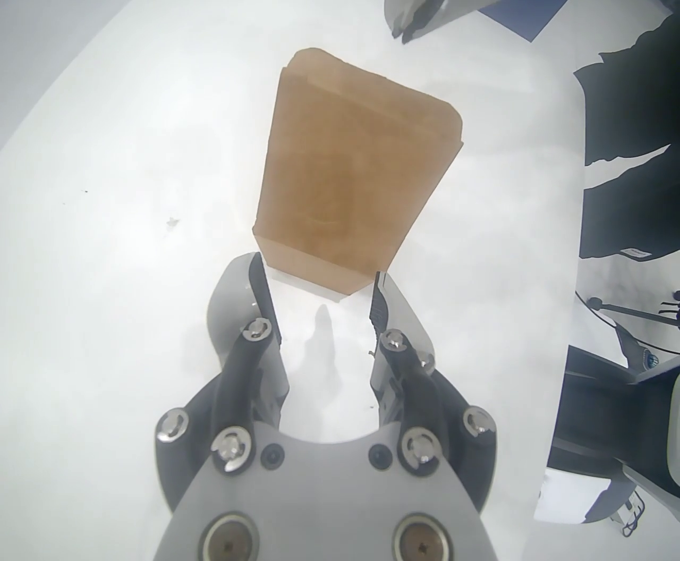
Query: Do you think the surface at [511, 139] or the surface at [91, 382] is closer to the camera?
1. the surface at [91, 382]
2. the surface at [511, 139]
Result: 1
Query: From this vantage point, how far off is the surface at [385, 283]?
1. 119 millimeters
2. 203 millimeters
3. 69 millimeters
4. 40 millimeters
Result: 1
Query: which one closer to camera, the surface at [140, 292] or the surface at [261, 332]?
1. the surface at [140, 292]
2. the surface at [261, 332]
Result: 2
Query: What's the range from the camera to the surface at [149, 320]?
1. 98 millimeters
2. 140 millimeters
3. 68 millimeters
4. 200 millimeters
Result: 4
Query: How far does the camera sit from the surface at [164, 145]?
1. 136 millimeters
2. 227 millimeters
Result: 2
Query: Estimate how far the surface at [164, 145] lies from the surface at [261, 332] in the physical scene.
1. 90 millimeters
2. 238 millimeters
3. 146 millimeters
Result: 2
